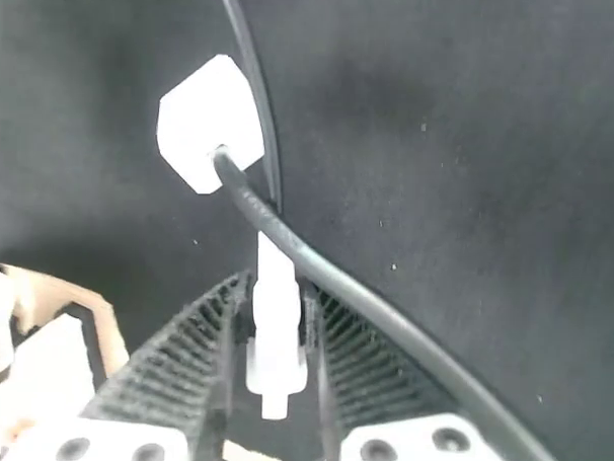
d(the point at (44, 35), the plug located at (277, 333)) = 198 mm
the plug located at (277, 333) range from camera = 119 mm
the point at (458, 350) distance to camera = 234 mm
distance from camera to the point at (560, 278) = 221 mm
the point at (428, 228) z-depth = 222 mm
